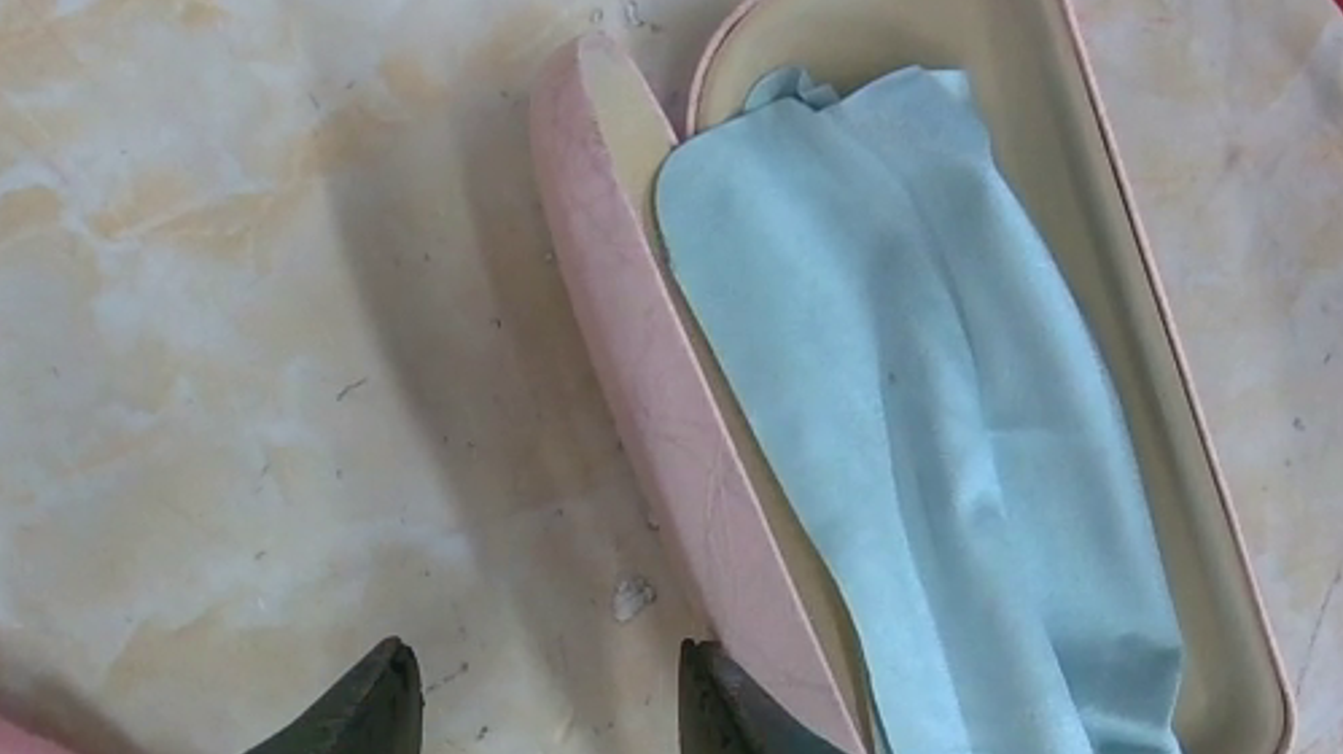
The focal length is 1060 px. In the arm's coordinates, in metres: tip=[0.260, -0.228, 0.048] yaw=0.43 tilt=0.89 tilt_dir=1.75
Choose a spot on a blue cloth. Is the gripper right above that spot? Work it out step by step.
Blue cloth: at (873, 289)
Where the gripper would land: (496, 642)
Error right in the image ≈ 0.062 m
Error up in the image ≈ 0.060 m
Image right, in the arm's axes = (cos(yaw), sin(yaw)) = (cos(0.43), sin(0.43)) = (0.909, 0.417)
Image up, in the arm's axes = (-sin(yaw), cos(yaw)) = (-0.417, 0.909)
Move = error right * image right + error up * image up = 0.062 * (0.909, 0.417) + 0.060 * (-0.417, 0.909) = (0.031, 0.080) m
Target = tip + move = (0.260, -0.228) + (0.031, 0.080) = (0.291, -0.148) m
Distance to move = sqrt(0.031^2 + 0.080^2) = 0.086 m
Lined up (within 0.02 m)? 0.086 >= 0.02, so no
